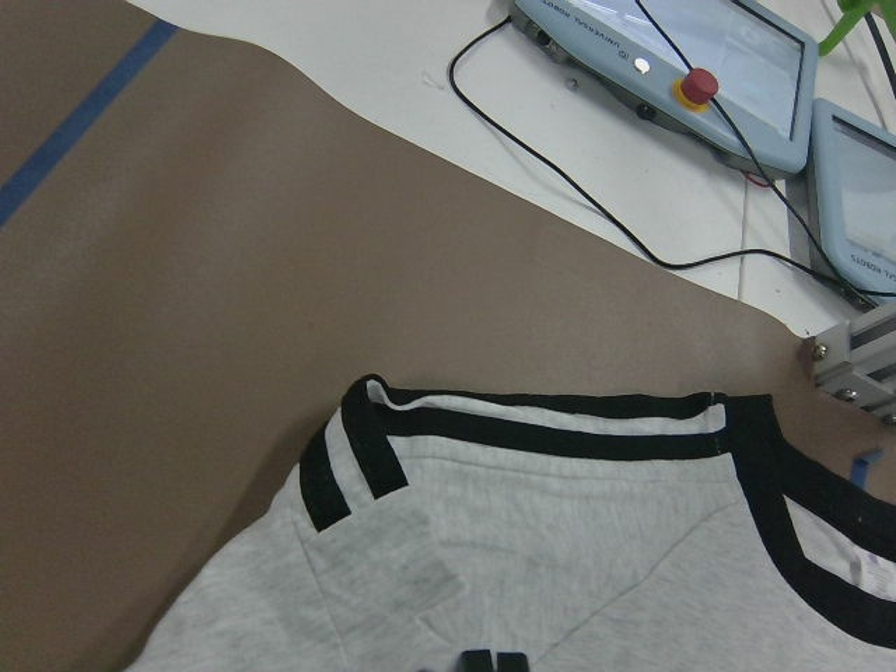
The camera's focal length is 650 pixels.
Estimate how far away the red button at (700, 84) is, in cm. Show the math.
Real size ≈ 2.8 cm
Opposite edges: (687, 99), (711, 74)
Apparent size = √((711 − 687)² + (99 − 74)²) = 35 px
Distance from the camera = focal length × real size / apparent size = 650 × 2.8 / 35 = 52.0 cm
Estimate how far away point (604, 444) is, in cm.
28.1
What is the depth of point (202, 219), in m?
0.266
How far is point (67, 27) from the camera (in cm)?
28.4
